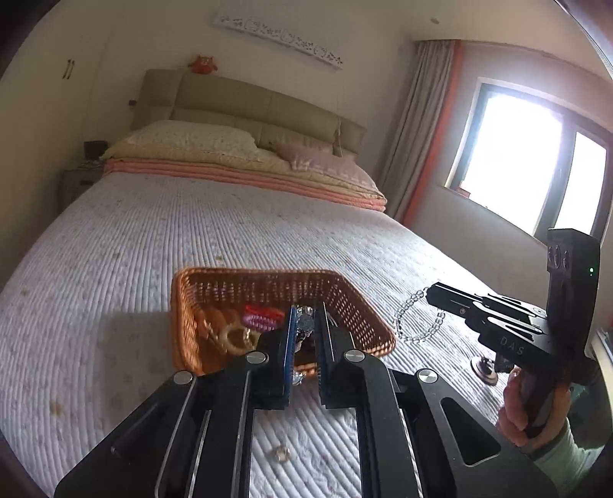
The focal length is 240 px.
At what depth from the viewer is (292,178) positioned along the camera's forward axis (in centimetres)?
122.8

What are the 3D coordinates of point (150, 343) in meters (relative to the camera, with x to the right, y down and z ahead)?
(-0.200, 0.115, 0.238)

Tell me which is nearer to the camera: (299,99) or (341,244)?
(341,244)

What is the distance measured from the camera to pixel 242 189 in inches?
40.30

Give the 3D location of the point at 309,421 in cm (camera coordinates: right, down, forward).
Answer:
(0.3, 19.5, 22.3)

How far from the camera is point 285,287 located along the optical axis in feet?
1.256

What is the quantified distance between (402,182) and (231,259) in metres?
1.971

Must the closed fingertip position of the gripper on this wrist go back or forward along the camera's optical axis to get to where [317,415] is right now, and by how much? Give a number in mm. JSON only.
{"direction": "forward", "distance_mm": 103}

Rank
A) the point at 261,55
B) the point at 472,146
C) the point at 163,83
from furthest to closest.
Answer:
the point at 472,146
the point at 261,55
the point at 163,83

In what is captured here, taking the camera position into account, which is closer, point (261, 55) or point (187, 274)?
point (187, 274)

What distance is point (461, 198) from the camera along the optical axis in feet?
5.333

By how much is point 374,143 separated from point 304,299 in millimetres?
2235

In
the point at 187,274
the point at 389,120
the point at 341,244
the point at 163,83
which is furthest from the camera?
the point at 389,120

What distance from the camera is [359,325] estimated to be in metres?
0.361

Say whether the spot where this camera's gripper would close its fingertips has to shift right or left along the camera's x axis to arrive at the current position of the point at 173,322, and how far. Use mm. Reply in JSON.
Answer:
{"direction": "left", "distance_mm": 141}

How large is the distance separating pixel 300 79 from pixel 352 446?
2.134 metres

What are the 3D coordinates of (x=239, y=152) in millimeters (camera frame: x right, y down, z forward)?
(-336, -507, 1072)

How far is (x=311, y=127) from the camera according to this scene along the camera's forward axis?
1681mm

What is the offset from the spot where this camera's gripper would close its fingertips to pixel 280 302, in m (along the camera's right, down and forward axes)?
(-0.043, 0.046, 0.252)

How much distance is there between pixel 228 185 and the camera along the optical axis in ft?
3.331

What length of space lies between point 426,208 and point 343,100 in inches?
48.76

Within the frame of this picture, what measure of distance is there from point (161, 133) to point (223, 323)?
42.68 inches

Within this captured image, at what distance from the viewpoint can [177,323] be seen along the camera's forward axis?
216mm

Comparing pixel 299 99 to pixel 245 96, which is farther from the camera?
pixel 299 99

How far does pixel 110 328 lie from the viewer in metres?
0.222

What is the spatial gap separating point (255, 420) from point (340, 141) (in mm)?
2027

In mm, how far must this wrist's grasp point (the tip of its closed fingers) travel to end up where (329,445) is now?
194
